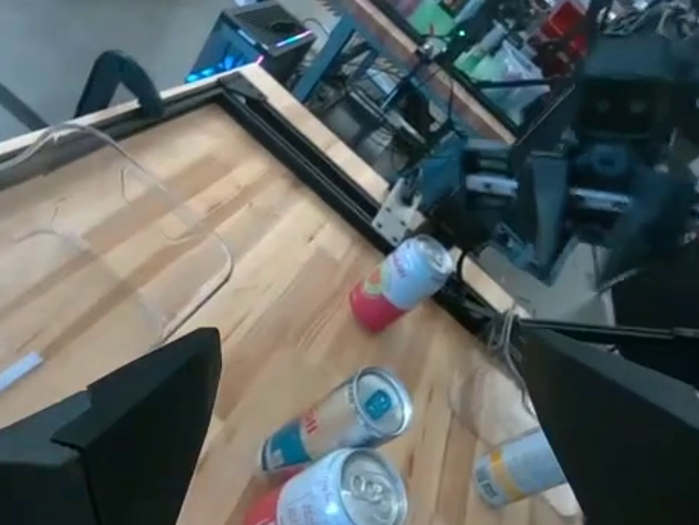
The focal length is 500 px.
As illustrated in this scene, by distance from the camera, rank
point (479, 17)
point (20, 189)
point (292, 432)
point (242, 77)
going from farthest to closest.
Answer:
point (479, 17) > point (242, 77) > point (20, 189) > point (292, 432)

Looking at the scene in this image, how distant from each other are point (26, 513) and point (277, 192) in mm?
627

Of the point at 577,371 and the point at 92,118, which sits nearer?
the point at 577,371

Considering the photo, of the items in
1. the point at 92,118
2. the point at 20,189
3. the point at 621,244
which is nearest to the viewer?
the point at 621,244

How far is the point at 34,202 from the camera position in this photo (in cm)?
42.5

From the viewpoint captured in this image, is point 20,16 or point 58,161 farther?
point 20,16

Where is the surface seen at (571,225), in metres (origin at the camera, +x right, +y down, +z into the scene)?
(0.143, -0.024, 0.324)

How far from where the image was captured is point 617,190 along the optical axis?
0.988ft

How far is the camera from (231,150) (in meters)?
0.651

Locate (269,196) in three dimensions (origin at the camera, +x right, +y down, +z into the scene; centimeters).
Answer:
(-10.4, -8.5, 64.3)

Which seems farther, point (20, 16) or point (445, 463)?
point (20, 16)

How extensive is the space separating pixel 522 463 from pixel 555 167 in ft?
1.152

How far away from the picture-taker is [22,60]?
66.42 inches

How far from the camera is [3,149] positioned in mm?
427

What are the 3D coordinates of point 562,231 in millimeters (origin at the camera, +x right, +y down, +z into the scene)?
(119, -17, 280)

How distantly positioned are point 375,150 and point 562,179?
2425 mm

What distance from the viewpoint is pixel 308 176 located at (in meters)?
0.712

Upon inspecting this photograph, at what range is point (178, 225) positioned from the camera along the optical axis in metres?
0.514

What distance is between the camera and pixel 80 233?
1.429ft

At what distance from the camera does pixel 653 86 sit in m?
0.270

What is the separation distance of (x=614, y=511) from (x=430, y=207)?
643 millimetres

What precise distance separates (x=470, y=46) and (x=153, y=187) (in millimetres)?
1572

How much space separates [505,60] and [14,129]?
1696 millimetres
